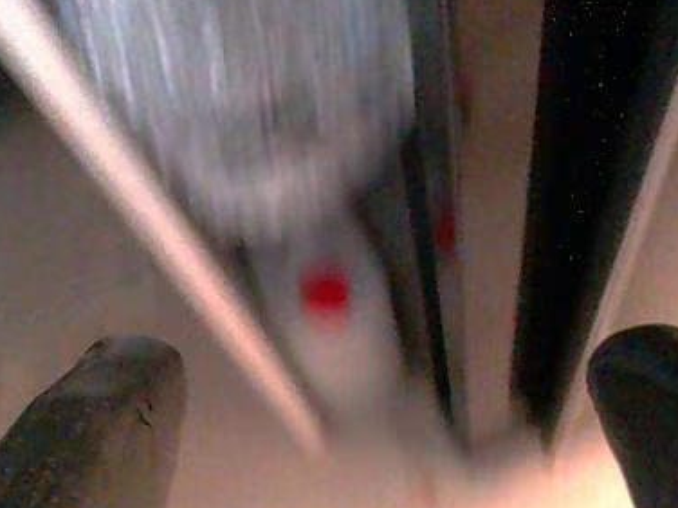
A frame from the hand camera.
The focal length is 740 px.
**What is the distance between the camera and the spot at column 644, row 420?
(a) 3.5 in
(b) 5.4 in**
a

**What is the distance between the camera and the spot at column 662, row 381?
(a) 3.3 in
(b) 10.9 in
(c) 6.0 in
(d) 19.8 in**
a

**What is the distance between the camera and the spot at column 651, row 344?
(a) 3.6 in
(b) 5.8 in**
a

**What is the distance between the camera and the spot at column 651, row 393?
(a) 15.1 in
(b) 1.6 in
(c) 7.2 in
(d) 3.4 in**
d

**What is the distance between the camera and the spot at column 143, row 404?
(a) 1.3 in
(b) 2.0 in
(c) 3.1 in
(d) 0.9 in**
c

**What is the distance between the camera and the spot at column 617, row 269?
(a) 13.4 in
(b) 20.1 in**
a

